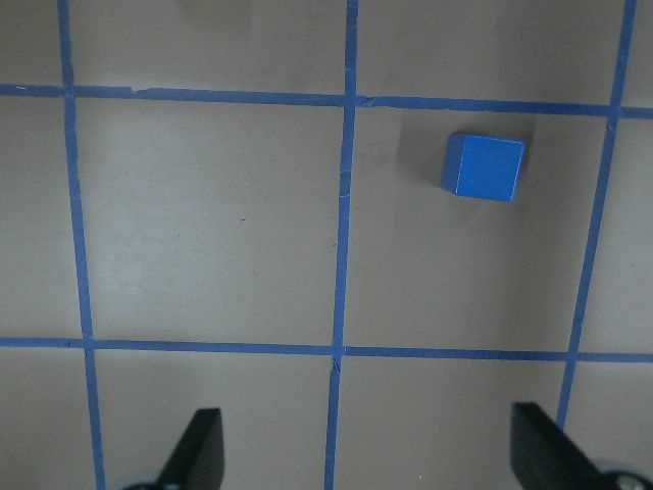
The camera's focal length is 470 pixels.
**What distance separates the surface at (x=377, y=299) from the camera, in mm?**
About 463 mm.

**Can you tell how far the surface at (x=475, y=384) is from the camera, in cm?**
Roughly 49 cm.

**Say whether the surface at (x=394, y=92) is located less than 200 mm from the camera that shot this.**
nope

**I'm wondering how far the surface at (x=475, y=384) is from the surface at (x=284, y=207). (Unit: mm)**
Estimated: 267 mm.

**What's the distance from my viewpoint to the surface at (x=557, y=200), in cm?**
44 cm, roughly.

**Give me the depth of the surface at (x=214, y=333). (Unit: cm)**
The depth is 47 cm.

